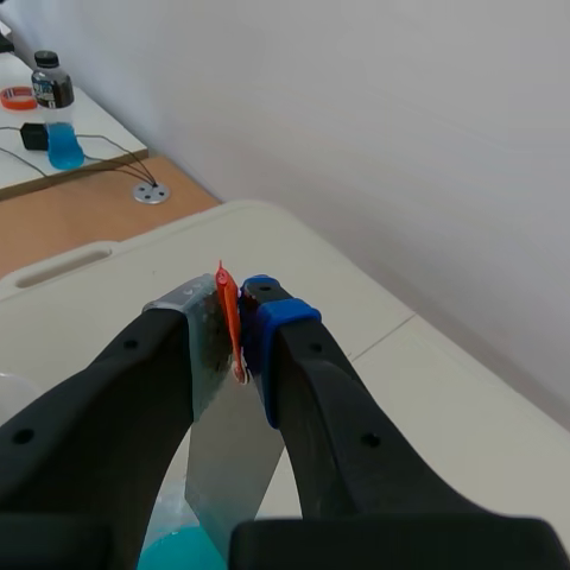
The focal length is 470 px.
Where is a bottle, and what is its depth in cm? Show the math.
Pixel: (52, 83)
Endpoints: (45, 50), (69, 168)
Apparent span = sqrt((69 - 45)^2 + (168 - 50)^2) = 120 px
Actual span ≈ 22.3 cm
Depth = focal length * actual span / apparent span = 470 * 22.3 / 120 = 87.3 cm
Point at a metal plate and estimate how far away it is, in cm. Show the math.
Pixel: (145, 192)
Endpoints: (133, 193), (169, 193)
Apparent span = 169 - 133 = 36 px
Actual span ≈ 7.1 cm
Depth = focal length * actual span / apparent span = 470 * 7.1 / 36 = 92.7 cm
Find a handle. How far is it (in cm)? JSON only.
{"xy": [52, 267], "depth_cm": 48.8}
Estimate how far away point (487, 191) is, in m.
0.53
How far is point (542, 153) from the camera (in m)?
0.47
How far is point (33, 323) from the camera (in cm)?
42.7
